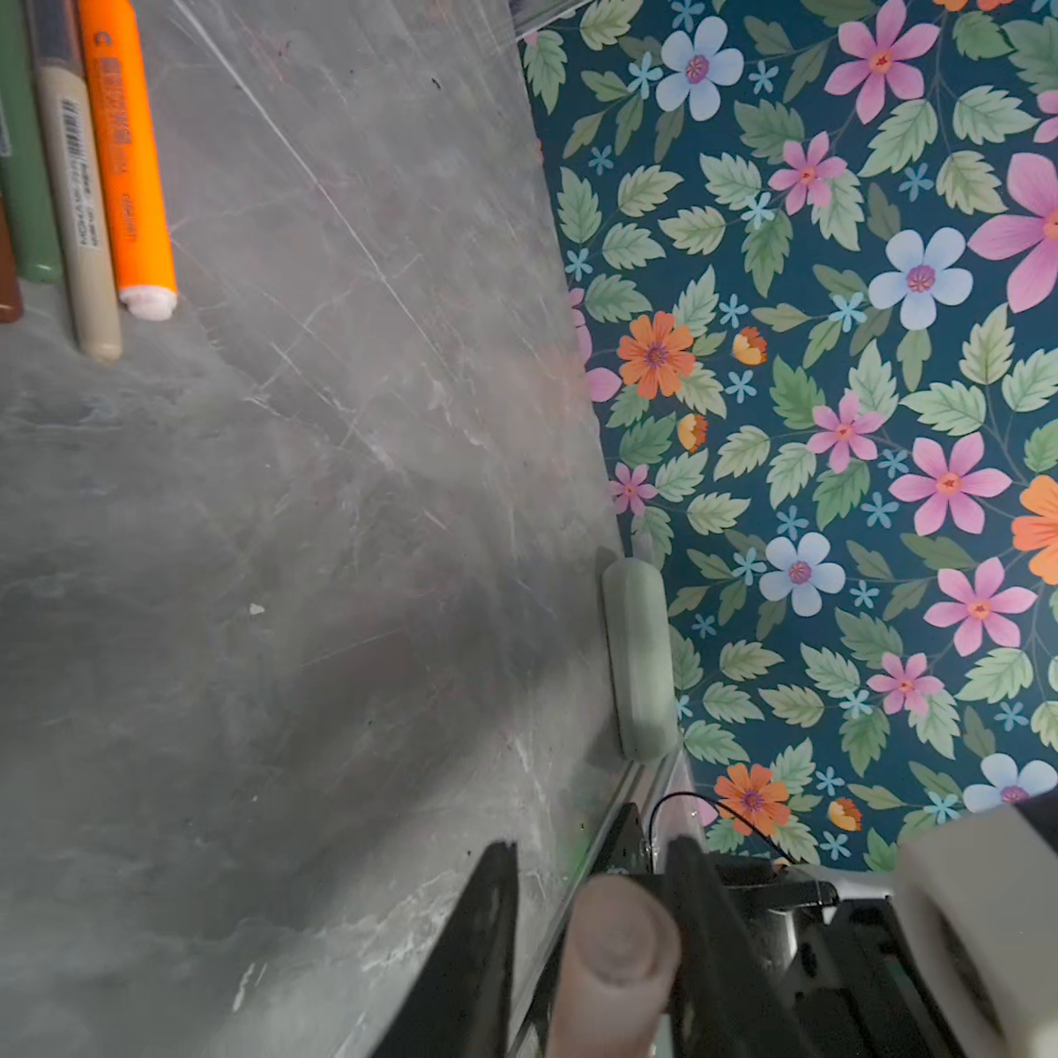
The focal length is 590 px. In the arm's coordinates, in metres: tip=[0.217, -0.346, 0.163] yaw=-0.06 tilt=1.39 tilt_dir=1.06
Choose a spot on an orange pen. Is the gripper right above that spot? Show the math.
Orange pen: pixel (145, 273)
Where the gripper would land: (5, 918)
Error right in the image ≈ -0.053 m, after correcting for the viewing angle (in raw pixels, the point is right of the landing spot)
Error up in the image ≈ 0.158 m
Image right, in the arm's axes = (cos(yaw), sin(yaw)) = (cos(-0.06), sin(-0.06)) = (0.998, -0.060)
Image up, in the arm's axes = (-sin(yaw), cos(yaw)) = (0.060, 0.998)
Move = error right × image right + error up × image up = -0.053 × (0.998, -0.060) + 0.158 × (0.060, 0.998) = (-0.043, 0.161) m
Target = tip + move = (0.217, -0.346) + (-0.043, 0.161) = (0.174, -0.185) m
Distance to move = √((-0.043)² + 0.161²) = 0.167 m
Lined up (within 0.02 m)? 0.167 ≥ 0.02, so no
